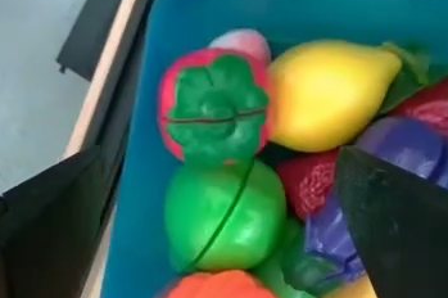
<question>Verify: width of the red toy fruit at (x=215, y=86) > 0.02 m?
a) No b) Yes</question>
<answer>b</answer>
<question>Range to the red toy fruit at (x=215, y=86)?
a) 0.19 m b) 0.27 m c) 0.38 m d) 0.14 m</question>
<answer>d</answer>
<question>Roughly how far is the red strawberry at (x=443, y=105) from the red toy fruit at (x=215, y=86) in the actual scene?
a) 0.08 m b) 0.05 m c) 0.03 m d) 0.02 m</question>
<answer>a</answer>
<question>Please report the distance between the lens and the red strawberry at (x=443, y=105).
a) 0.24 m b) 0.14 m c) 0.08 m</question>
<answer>b</answer>
